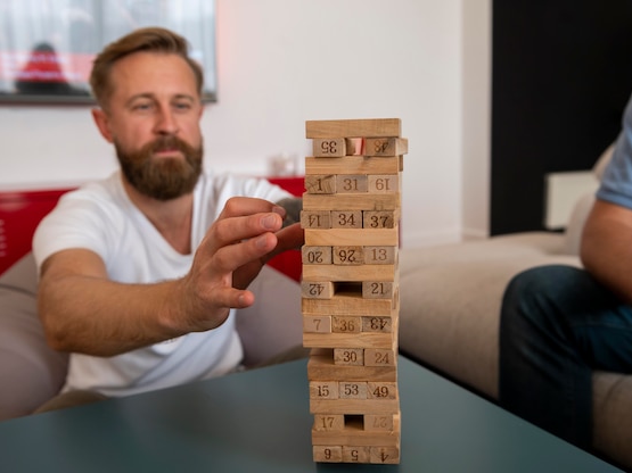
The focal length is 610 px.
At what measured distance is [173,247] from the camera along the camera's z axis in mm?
1235

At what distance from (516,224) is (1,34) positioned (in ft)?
9.09

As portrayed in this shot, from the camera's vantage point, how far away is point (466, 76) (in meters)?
3.66

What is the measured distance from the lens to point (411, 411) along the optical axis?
2.84 feet

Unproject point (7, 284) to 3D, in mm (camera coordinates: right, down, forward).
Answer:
(-782, 123, 1563)

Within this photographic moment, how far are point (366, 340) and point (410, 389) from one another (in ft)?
1.10

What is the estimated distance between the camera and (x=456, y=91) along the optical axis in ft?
12.0

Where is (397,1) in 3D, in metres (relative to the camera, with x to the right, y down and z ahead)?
(0.44, -1.27, 3.27)

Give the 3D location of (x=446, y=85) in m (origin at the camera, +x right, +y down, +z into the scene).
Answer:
(0.78, -0.90, 3.59)

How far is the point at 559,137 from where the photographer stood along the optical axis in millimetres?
3378

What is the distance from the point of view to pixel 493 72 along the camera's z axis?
352cm

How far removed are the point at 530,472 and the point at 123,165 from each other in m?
0.97

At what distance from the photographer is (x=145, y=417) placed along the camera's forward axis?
887mm

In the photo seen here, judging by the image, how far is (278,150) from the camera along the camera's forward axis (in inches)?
122

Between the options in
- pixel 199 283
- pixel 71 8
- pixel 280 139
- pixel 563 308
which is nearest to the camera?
pixel 199 283

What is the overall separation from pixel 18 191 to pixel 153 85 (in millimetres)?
1168

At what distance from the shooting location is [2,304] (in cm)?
147

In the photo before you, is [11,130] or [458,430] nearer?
[458,430]

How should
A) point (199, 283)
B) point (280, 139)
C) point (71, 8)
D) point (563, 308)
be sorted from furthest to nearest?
point (280, 139), point (71, 8), point (563, 308), point (199, 283)

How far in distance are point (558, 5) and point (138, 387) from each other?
9.98 ft

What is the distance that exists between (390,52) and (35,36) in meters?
1.72

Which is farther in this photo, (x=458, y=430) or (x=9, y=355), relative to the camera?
(x=9, y=355)

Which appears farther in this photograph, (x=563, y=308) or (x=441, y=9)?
(x=441, y=9)
